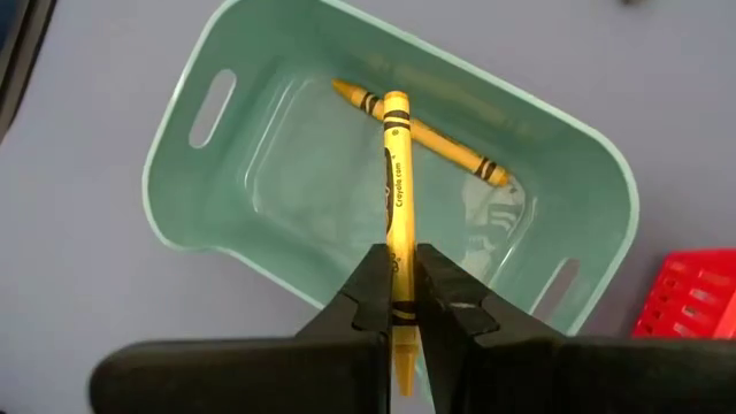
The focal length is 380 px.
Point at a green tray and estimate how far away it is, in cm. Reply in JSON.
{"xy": [184, 194], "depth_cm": 14.8}
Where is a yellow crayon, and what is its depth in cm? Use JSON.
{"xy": [397, 194], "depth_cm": 10.8}
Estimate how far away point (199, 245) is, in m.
0.14
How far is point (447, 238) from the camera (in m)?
0.18
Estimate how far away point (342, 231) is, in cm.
18.5
